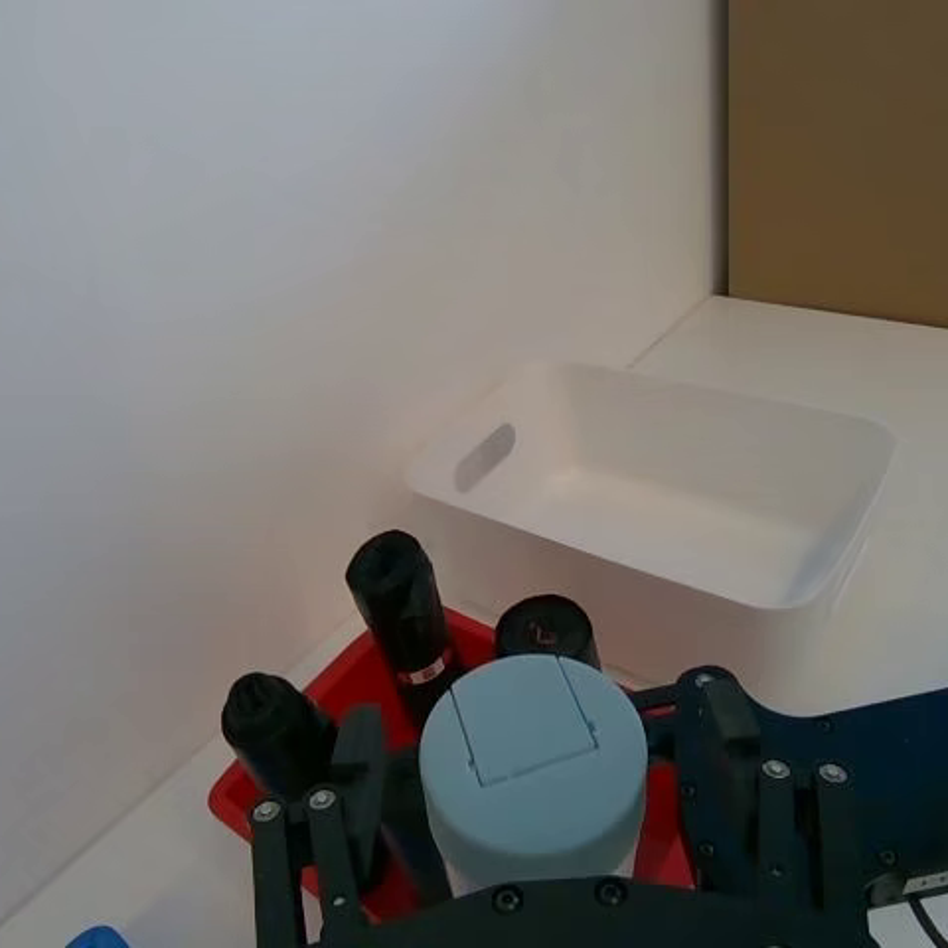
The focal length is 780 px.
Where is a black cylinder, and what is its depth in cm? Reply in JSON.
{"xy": [550, 623], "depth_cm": 36.0}
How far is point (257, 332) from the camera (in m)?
0.490
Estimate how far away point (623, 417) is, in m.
0.649
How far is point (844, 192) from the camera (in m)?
0.835
